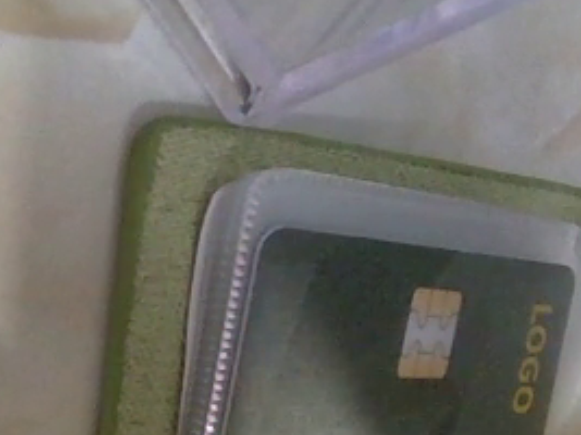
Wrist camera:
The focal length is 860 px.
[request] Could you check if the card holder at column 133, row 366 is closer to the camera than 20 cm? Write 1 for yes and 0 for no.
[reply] 1
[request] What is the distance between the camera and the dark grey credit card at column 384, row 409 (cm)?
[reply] approximately 9.9 cm
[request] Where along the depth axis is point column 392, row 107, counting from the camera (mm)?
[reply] approximately 110 mm
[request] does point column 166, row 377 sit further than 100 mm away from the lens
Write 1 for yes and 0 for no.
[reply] 0
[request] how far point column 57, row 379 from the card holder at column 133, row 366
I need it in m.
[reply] approximately 0.008 m
